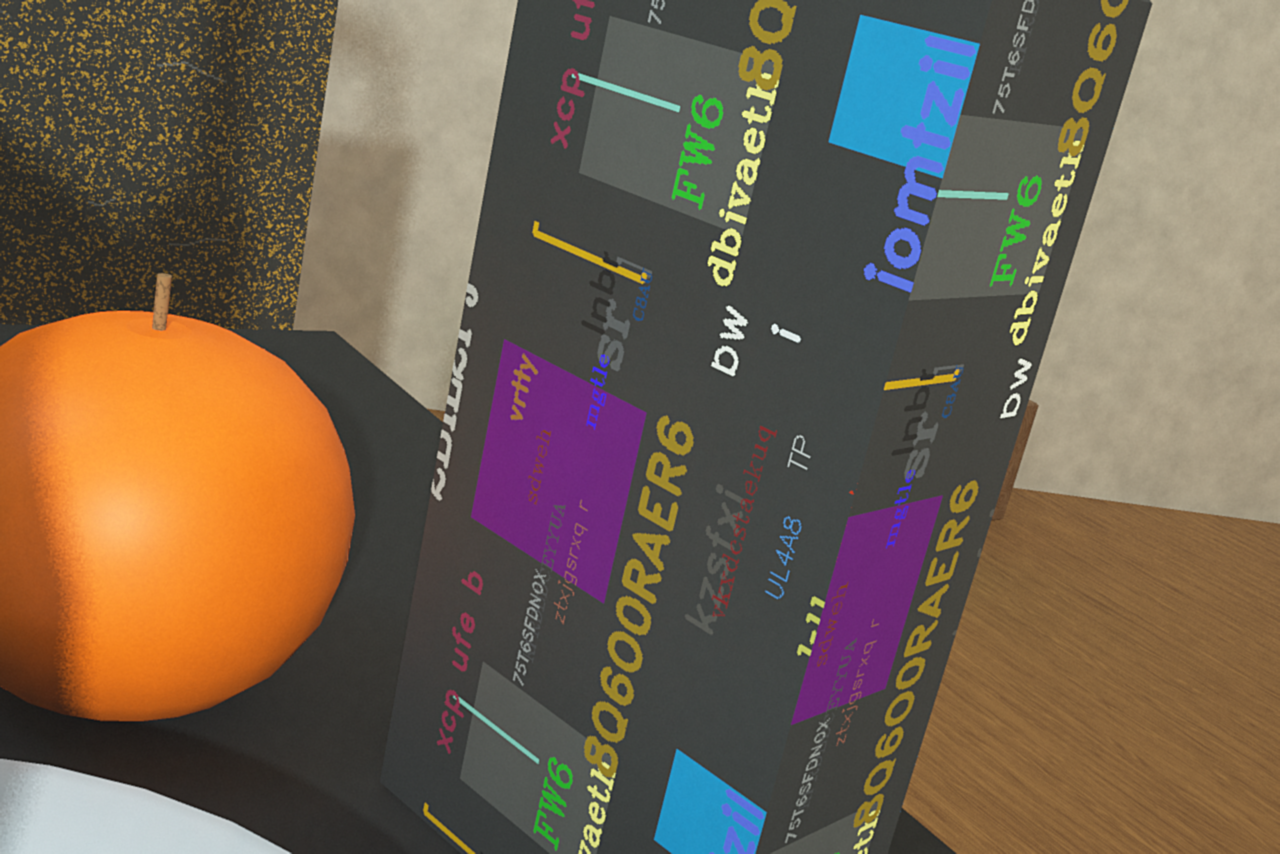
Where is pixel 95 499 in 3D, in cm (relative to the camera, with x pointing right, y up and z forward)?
(-9.0, -1.2, 24.1)

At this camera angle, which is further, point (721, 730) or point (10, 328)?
point (10, 328)

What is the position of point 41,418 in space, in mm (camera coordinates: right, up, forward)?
(-100, 1, 245)

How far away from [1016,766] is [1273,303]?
4.860ft

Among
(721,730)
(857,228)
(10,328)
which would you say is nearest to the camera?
(857,228)

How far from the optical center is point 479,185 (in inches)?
100.53

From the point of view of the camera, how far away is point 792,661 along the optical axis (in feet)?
0.671

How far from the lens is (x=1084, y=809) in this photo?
181.0 cm

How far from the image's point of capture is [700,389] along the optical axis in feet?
0.695

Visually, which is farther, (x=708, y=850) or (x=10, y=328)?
(x=10, y=328)

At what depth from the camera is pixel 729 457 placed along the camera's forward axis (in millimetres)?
209

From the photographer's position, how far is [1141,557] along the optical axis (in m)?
2.734

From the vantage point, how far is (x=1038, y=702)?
2.065 meters

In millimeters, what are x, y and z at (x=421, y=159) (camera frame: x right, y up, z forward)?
(-377, 462, 2519)

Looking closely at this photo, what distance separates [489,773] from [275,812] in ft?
0.136

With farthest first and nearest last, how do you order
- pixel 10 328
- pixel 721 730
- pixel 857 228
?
pixel 10 328
pixel 721 730
pixel 857 228

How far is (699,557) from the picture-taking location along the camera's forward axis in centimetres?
21.5

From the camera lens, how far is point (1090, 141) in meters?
0.204

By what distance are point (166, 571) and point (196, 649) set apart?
1.7 cm

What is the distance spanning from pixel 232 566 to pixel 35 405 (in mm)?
43

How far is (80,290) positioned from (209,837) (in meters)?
0.373

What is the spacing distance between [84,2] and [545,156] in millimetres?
348
